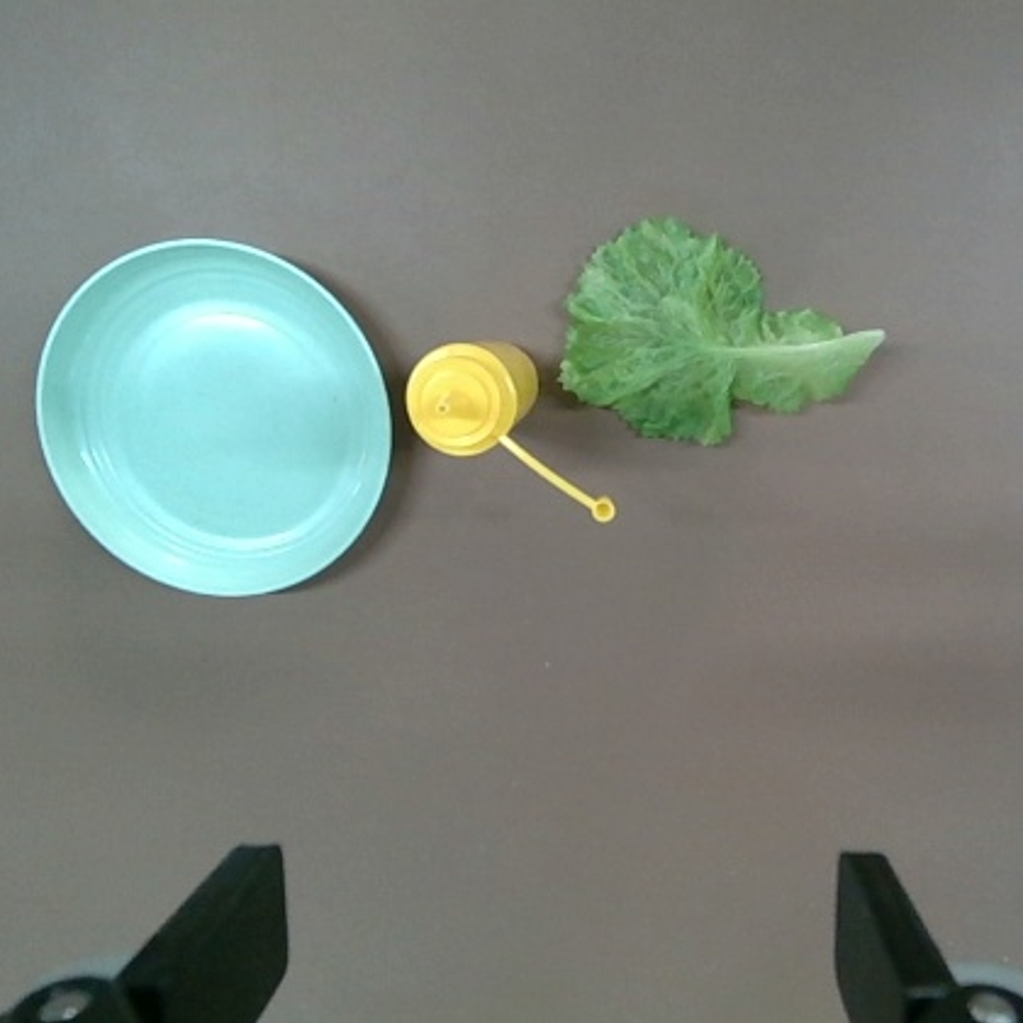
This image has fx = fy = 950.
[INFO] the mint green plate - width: 7.8 in.
